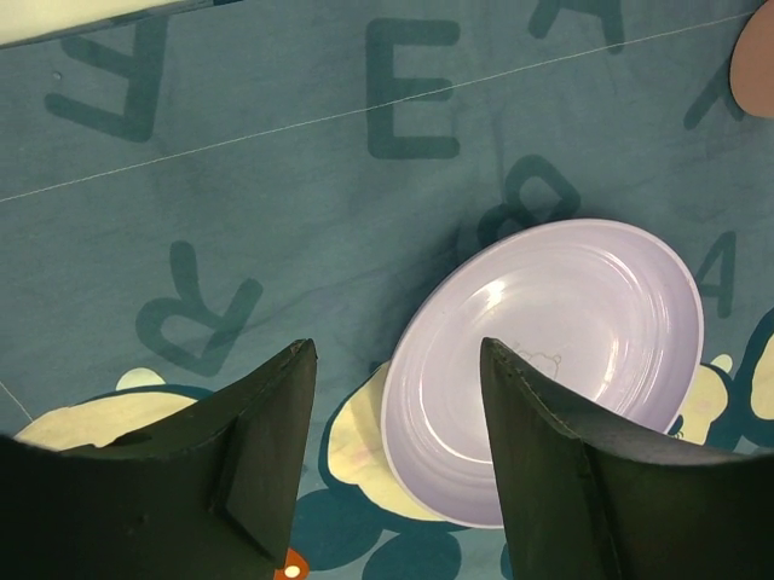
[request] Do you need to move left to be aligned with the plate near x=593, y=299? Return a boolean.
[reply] false
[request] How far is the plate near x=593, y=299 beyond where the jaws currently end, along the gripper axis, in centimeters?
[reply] 9.2 cm
